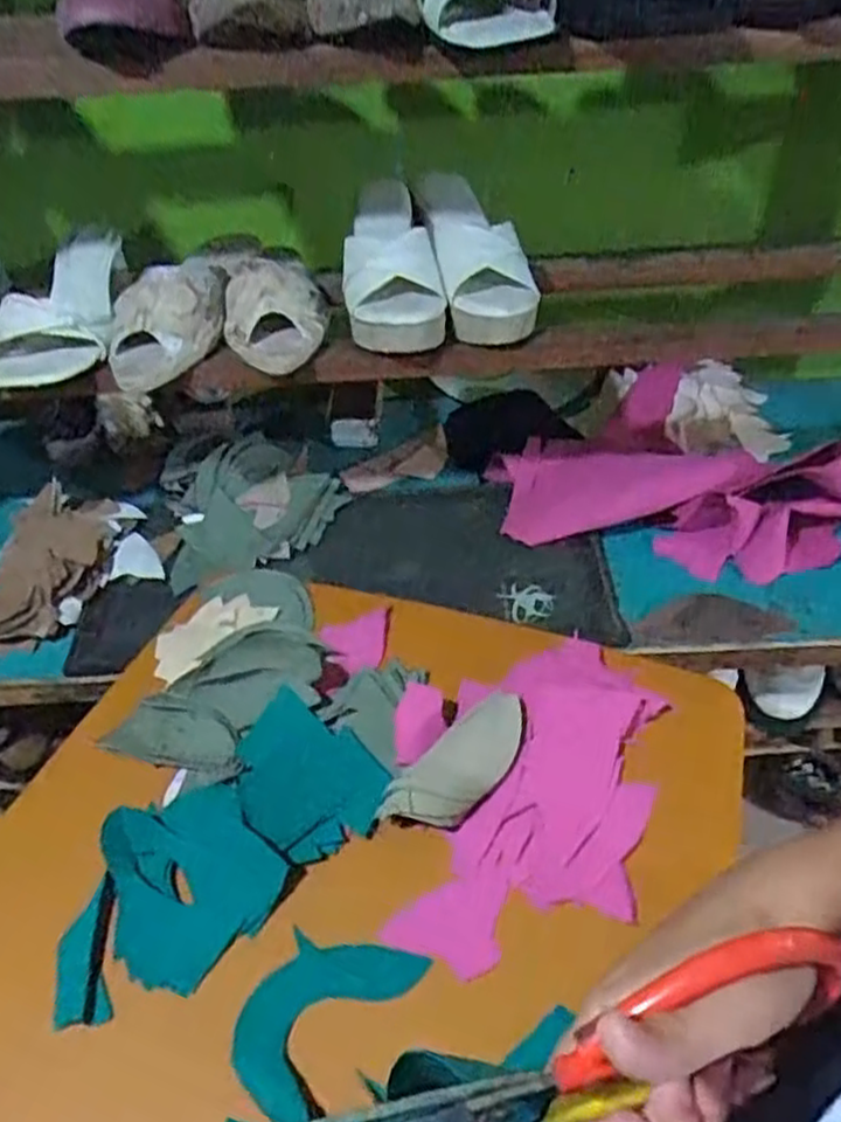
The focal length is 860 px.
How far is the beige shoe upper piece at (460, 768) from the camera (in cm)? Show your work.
Edges: (382, 821), (511, 693)
True size across the line of sight ≈ 12.1 cm
Apparent size = √((511 − 382)² + (821 − 693)²) = 182 px
Depth = focal length × true size / apparent size = 860 × 12.1 / 182 = 57.2 cm
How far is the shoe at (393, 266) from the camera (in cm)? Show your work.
Edges: (369, 183), (409, 354)
True size across the line of sight ≈ 16.0 cm
Apparent size = √((409 − 369)² + (354 − 183)²) = 176 px
Depth = focal length × true size / apparent size = 860 × 16.0 / 176 = 78.2 cm
